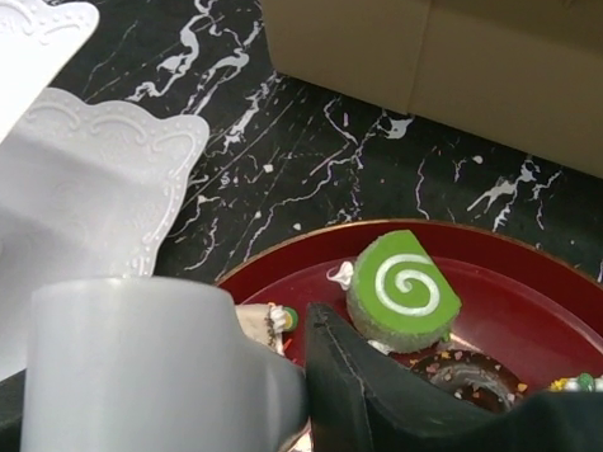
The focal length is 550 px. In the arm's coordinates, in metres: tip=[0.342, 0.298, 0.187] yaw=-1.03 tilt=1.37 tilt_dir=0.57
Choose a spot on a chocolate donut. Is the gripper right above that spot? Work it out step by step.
Chocolate donut: pixel (460, 371)
Going straight down, the gripper lands at: (276, 429)
Gap right in the image ≈ 0.093 m
Gap up in the image ≈ 0.019 m
Image right, in the arm's axes = (cos(yaw), sin(yaw)) = (cos(-1.03), sin(-1.03)) = (0.515, -0.857)
Image up, in the arm's axes = (-sin(yaw), cos(yaw)) = (0.857, 0.515)
Move = gap right × image right + gap up × image up = 0.093 × (0.515, -0.857) + 0.019 × (0.857, 0.515) = (0.064, -0.070) m
New position = tip + move = (0.342, 0.298) + (0.064, -0.070) = (0.406, 0.228) m
Length of the move = √(0.064² + (-0.070)²) = 0.095 m
Lined up (within 0.02 m)? 0.095 ≥ 0.02, so no
